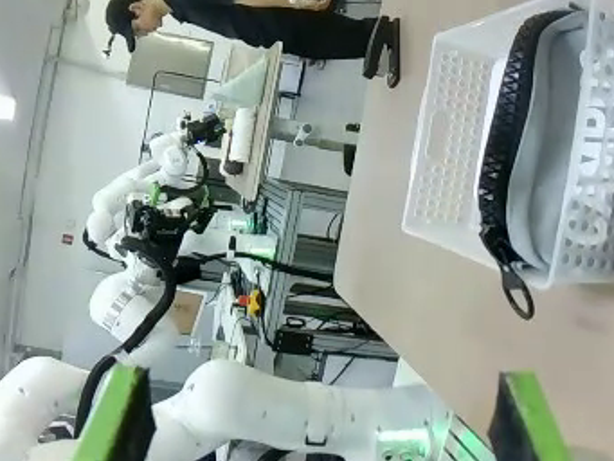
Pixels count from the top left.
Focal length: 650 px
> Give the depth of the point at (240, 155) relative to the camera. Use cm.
251.7 centimetres.
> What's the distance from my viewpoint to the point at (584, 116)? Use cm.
40.2 centimetres.
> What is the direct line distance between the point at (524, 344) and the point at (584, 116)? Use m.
0.234 metres.
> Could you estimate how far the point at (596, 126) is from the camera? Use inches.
16.5 inches.
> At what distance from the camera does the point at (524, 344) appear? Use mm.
554 millimetres.
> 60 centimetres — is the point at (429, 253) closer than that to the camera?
No.
